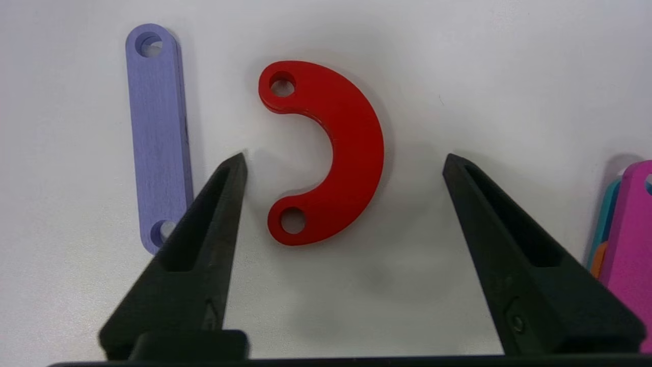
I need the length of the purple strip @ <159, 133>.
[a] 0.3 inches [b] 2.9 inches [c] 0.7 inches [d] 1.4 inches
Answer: [b]
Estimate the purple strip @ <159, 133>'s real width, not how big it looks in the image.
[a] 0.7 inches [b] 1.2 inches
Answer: [a]
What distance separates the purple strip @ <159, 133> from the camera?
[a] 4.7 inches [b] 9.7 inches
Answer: [a]
